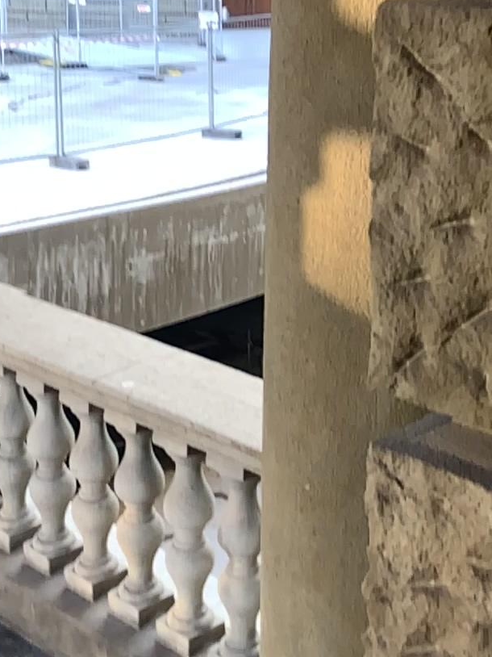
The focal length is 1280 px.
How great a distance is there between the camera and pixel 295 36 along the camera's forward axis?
1.94 metres

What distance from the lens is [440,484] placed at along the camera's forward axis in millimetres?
1444

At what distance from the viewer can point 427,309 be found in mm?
1365

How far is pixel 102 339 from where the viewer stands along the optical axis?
4.02m

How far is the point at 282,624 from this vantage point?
7.46ft

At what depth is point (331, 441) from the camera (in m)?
2.09

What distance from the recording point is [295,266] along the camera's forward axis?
2036 millimetres

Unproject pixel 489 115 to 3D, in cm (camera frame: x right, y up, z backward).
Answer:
(24, 21, -126)

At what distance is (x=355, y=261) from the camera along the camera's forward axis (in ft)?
6.39

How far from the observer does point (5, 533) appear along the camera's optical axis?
445cm

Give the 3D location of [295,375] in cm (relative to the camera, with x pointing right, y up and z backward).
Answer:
(8, -8, -210)
